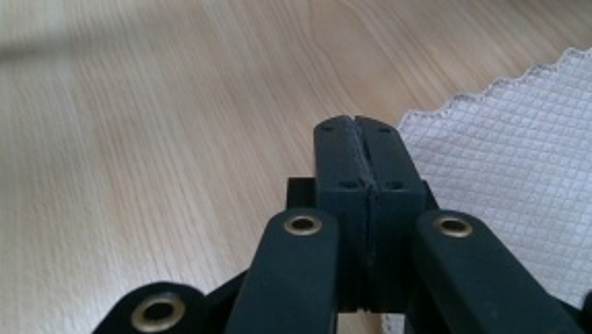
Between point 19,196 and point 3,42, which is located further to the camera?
point 3,42

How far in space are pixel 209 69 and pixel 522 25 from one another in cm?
13.2

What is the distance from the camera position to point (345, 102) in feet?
0.543

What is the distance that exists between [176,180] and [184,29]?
70mm

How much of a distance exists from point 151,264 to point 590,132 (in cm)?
15.6

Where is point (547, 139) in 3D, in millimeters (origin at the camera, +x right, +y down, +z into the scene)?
(90, -10, 156)

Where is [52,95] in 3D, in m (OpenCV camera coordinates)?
(-0.091, -0.027, 0.170)

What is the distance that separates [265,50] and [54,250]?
3.99 inches

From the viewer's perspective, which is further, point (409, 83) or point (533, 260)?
point (409, 83)

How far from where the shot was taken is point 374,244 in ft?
0.258

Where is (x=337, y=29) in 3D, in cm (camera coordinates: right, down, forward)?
(1.7, -5.7, 18.3)

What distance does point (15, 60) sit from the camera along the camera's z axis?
0.584 ft

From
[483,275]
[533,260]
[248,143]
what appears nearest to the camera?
[483,275]

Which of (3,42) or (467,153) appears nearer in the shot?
(467,153)

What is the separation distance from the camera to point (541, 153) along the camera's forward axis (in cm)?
15.3

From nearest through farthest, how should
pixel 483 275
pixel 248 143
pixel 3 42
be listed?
pixel 483 275 → pixel 248 143 → pixel 3 42

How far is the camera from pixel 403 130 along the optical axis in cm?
15.9

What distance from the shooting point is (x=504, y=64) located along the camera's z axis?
0.564 feet

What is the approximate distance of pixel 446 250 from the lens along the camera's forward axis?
6.6 cm

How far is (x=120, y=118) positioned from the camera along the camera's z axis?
0.537 feet

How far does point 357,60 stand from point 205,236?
0.089 meters

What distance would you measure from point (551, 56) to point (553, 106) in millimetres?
26

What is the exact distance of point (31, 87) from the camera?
0.563 ft
